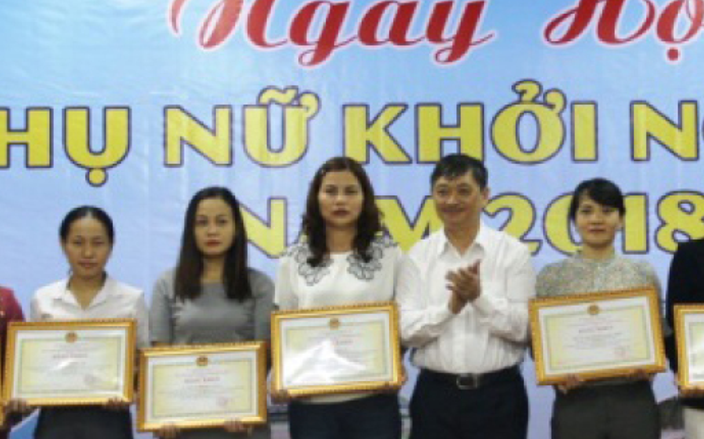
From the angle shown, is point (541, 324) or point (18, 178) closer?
point (541, 324)

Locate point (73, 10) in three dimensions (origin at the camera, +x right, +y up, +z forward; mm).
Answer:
(-1093, 824, 6529)

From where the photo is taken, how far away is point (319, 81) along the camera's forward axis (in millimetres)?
6423

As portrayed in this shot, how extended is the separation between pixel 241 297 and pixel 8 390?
70 centimetres

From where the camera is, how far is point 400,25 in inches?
252

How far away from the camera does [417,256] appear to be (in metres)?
4.72

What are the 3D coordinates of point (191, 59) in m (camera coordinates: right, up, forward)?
(-0.63, 0.63, 6.47)

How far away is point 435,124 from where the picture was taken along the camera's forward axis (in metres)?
6.36

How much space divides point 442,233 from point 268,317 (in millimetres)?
559

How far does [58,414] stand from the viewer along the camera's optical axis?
474 cm

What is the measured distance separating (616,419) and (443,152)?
2071mm

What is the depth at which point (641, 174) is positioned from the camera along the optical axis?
6273 millimetres

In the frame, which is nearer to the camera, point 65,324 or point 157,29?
point 65,324

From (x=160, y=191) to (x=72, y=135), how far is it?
41cm

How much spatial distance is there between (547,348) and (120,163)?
2.53 meters

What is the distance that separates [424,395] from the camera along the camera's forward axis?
4.61 m

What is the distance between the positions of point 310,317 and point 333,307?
2.8 inches

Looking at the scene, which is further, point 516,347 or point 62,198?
point 62,198

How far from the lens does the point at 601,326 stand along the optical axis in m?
4.44

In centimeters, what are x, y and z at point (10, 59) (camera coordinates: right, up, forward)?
(-134, 63, 653)

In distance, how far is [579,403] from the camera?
14.9ft
